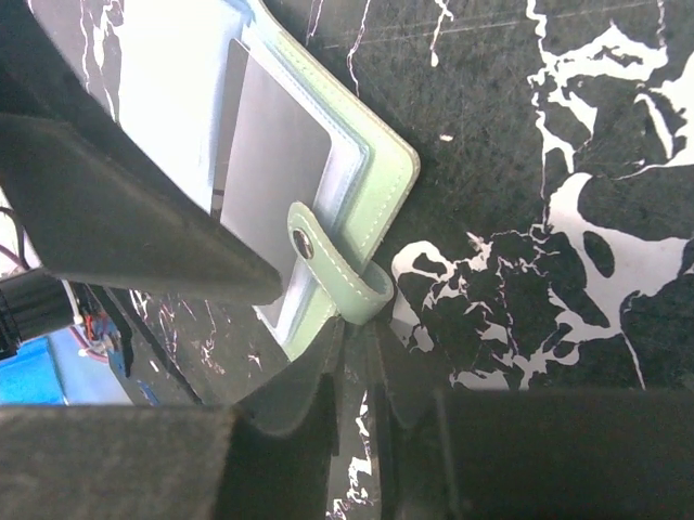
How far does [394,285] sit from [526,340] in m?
0.043

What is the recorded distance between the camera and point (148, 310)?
13.11 inches

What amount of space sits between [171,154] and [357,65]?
113mm

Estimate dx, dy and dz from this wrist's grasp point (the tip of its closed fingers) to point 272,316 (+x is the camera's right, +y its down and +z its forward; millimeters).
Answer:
(-33, 2, 40)

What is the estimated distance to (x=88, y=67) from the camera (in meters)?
0.263

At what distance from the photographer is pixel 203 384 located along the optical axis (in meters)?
0.298

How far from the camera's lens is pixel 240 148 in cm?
16.5

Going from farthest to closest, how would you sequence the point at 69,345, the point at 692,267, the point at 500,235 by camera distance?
the point at 69,345 → the point at 500,235 → the point at 692,267

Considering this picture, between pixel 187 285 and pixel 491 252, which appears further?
pixel 187 285

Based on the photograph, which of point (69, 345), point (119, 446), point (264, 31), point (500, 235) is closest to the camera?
point (119, 446)

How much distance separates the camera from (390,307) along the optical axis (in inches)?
5.72

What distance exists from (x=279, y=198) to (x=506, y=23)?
88mm

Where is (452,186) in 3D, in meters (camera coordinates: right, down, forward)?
(0.026, -0.018, 0.115)

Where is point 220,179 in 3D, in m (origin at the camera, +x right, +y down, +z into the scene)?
(-0.048, -0.031, 0.181)

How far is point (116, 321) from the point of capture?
15.80 inches

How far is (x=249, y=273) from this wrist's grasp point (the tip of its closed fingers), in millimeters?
37

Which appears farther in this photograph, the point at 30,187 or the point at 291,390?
the point at 30,187

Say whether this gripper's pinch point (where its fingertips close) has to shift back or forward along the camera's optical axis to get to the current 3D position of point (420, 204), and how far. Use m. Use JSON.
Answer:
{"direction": "back", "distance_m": 0.025}

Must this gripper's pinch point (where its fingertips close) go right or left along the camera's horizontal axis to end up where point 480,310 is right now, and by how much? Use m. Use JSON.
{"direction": "right", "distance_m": 0.032}

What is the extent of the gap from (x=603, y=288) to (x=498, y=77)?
0.049 m

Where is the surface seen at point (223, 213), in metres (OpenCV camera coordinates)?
(-0.049, -0.018, 0.188)

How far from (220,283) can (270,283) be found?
16mm

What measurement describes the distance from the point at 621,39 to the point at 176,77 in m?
0.156

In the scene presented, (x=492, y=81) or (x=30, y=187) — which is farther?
(x=30, y=187)

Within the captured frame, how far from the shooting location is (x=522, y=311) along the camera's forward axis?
11.2 centimetres

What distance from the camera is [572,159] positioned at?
0.302 ft

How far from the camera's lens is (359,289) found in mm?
133
